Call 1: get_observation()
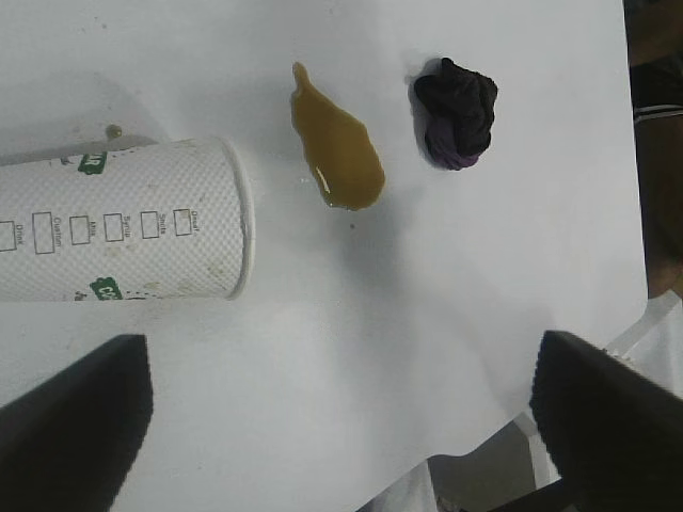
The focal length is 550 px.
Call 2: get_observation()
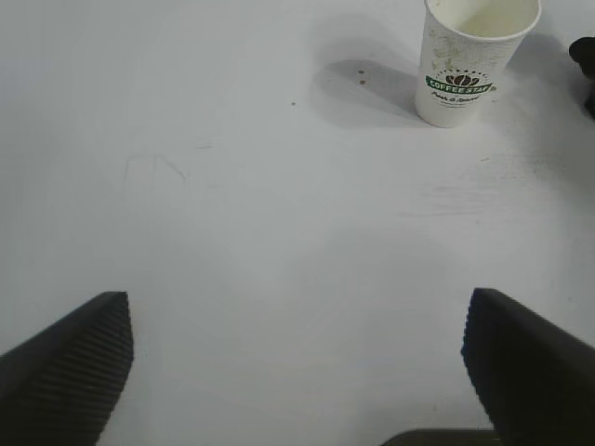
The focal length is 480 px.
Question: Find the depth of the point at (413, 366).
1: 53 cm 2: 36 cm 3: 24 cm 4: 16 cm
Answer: 2

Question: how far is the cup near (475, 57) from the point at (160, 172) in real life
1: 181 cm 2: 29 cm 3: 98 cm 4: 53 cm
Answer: 2

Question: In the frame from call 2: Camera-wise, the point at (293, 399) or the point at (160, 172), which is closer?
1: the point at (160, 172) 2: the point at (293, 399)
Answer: 2

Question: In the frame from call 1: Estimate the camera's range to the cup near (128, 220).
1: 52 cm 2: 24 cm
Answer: 2

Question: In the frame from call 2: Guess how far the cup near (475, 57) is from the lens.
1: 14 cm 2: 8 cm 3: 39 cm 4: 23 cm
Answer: 3

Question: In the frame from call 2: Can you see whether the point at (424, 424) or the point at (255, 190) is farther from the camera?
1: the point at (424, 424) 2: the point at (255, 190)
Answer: 2

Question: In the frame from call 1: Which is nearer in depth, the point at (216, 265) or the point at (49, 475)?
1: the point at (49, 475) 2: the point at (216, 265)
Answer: 1

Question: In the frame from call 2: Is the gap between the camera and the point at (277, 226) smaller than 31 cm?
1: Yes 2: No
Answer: 2

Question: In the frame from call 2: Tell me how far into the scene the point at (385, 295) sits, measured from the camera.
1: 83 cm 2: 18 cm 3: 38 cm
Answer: 3

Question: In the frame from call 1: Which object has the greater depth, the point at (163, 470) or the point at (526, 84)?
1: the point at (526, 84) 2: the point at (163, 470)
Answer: 1

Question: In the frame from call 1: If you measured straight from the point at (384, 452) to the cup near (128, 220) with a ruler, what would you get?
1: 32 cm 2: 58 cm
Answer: 1

